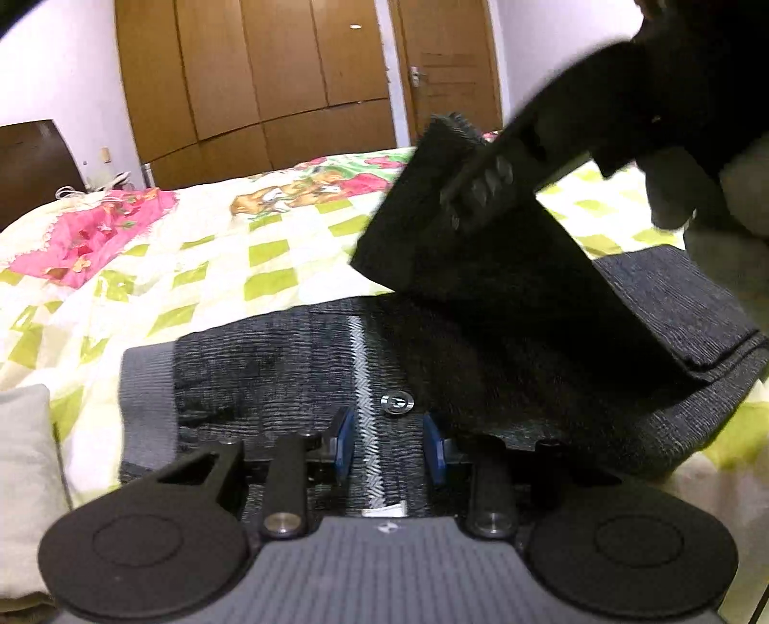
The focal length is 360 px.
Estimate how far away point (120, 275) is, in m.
0.383
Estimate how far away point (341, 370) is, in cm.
18.6
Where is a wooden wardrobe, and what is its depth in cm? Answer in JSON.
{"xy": [265, 71], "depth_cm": 166.6}
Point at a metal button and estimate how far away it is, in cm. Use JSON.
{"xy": [397, 402], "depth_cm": 16.9}
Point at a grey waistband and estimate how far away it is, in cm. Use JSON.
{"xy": [146, 403], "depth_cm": 16.6}
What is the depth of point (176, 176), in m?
1.850
